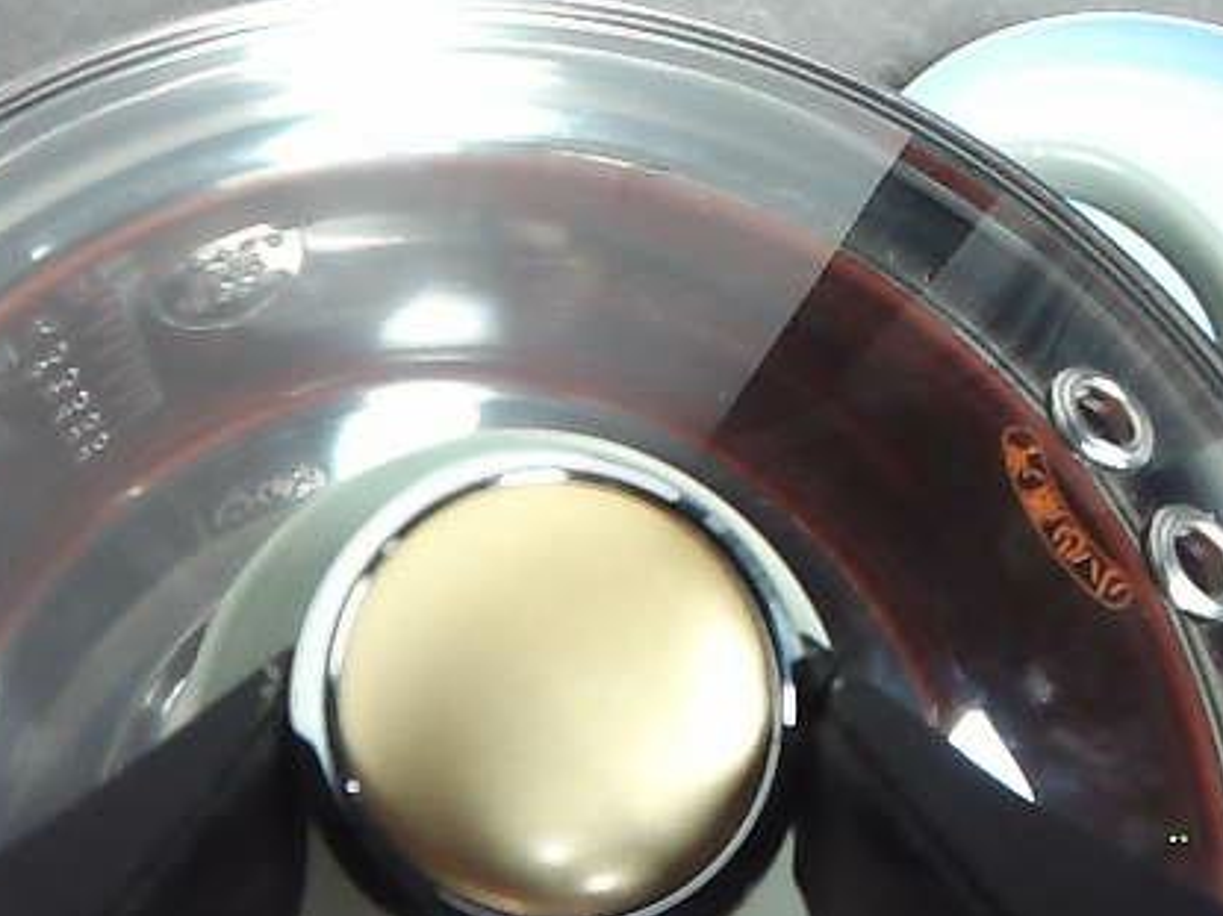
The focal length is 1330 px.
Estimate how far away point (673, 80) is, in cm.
21.1
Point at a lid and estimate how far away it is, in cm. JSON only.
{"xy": [27, 452], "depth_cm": 20.9}
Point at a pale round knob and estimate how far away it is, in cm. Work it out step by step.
Location: (558, 667)
Edge pixels: (337, 702), (773, 702)
Apparent size = 773 - 337 = 436 px
True size ≈ 3.6 cm
Distance from the camera = focal length * true size / apparent size = 1330 * 3.6 / 436 = 11.0 cm
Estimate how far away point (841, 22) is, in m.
0.393
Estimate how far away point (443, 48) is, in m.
0.209
